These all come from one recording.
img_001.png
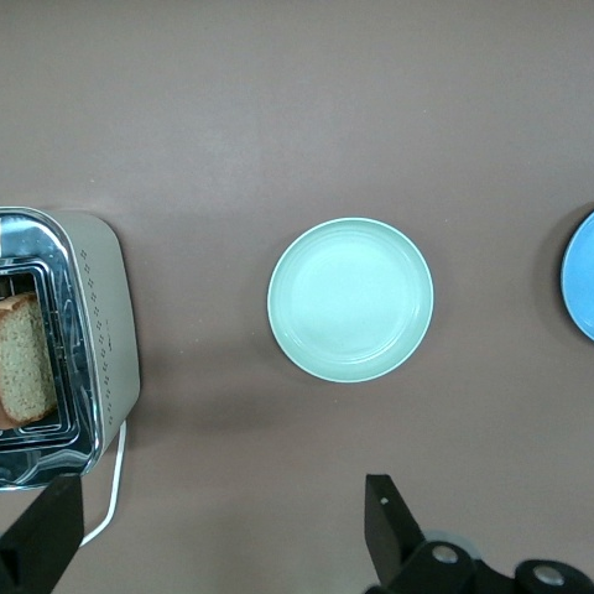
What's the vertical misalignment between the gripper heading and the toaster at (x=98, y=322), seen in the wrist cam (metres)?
0.019 meters up.
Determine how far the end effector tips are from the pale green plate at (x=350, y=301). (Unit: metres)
Around 0.447 meters.
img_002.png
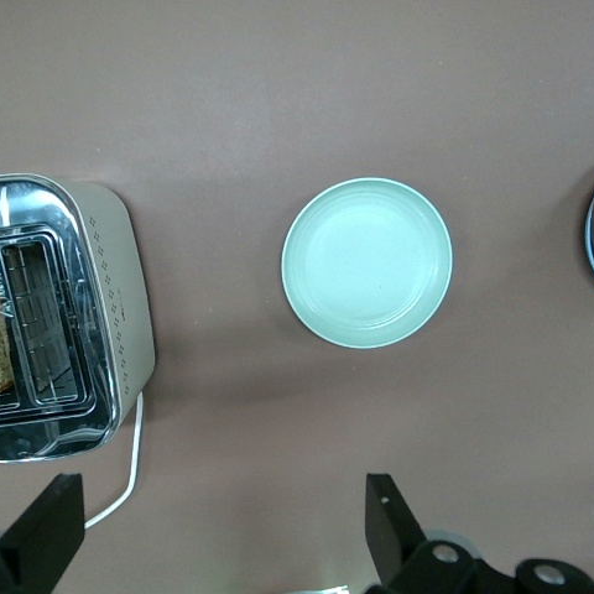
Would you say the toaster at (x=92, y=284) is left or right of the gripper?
Left.
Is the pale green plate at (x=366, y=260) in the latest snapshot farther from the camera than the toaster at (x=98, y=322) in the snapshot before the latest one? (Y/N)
Y.
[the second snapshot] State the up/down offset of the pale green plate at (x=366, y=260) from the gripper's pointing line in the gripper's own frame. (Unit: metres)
0.076 meters up.
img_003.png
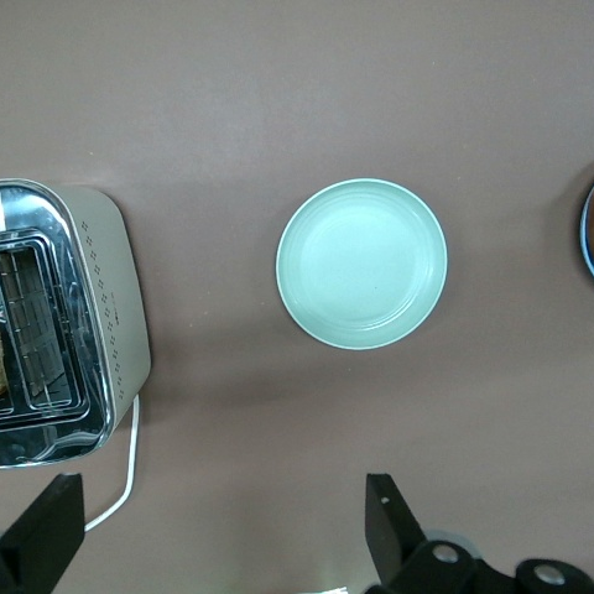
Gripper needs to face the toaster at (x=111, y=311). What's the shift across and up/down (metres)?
0.126 meters to the left, then 0.028 meters up.
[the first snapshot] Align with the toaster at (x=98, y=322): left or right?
Left.
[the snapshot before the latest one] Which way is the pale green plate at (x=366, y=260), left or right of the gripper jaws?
Right.
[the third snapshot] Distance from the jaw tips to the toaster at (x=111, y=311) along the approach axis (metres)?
Around 0.290 meters.
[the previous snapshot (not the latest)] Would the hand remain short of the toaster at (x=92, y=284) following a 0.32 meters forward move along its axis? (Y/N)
N.
